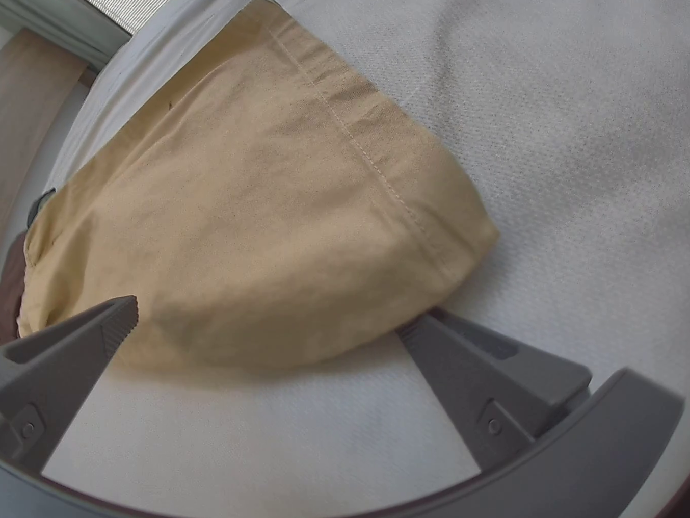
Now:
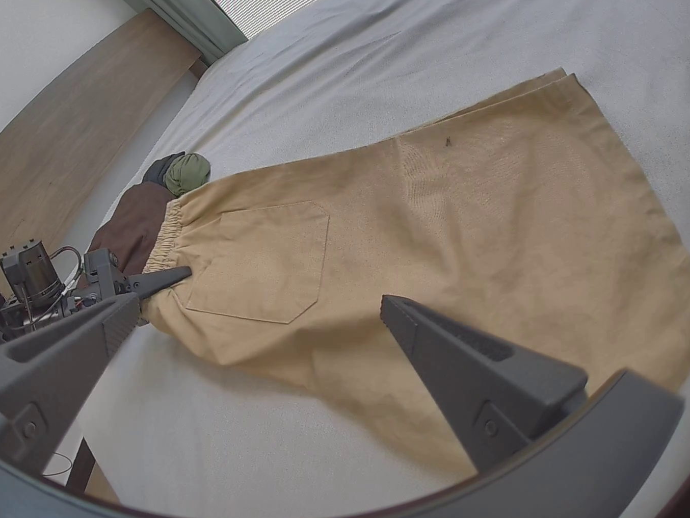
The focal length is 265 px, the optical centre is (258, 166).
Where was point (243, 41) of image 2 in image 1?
[126, 42]
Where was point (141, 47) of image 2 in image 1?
[21, 72]
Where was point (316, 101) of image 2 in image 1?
hidden
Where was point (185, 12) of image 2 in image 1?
[60, 24]
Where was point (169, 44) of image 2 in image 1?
[51, 61]
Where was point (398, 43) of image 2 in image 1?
[228, 13]
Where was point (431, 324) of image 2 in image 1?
on the gripper
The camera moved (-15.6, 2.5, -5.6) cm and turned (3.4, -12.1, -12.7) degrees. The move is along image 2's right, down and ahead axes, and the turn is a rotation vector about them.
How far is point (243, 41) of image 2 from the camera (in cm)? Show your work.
Match in image 1: (126, 42)
Lens distortion: too large to triangulate
Estimated depth ≈ 128.2 cm
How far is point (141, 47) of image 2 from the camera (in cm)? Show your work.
Match in image 1: (21, 72)
Lens distortion: too large to triangulate
Estimated depth ≈ 114.7 cm
